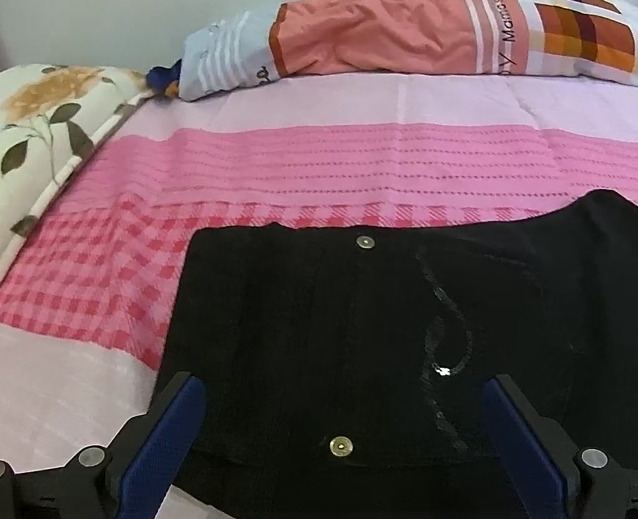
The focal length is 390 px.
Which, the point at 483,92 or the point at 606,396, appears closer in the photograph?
the point at 606,396

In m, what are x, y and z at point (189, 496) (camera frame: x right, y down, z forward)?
(-0.069, 0.122, 0.164)

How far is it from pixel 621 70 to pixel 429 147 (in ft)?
1.25

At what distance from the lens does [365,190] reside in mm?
306

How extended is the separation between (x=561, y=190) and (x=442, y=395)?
0.700ft

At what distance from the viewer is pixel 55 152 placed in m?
0.39

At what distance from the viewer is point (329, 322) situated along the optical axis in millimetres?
188

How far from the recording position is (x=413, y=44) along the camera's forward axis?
1.415 ft

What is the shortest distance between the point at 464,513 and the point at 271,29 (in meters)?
0.56

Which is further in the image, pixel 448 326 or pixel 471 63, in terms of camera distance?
pixel 471 63

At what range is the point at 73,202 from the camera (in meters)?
0.39

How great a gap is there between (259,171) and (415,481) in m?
0.29

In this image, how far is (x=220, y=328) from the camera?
0.19 m

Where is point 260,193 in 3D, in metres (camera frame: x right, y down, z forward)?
(-0.051, -0.057, 0.327)

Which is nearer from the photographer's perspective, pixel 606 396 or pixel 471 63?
pixel 606 396

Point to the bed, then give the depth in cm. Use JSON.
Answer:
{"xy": [402, 160], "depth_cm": 32.6}

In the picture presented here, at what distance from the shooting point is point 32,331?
0.27 meters

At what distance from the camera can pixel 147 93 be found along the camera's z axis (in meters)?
0.52
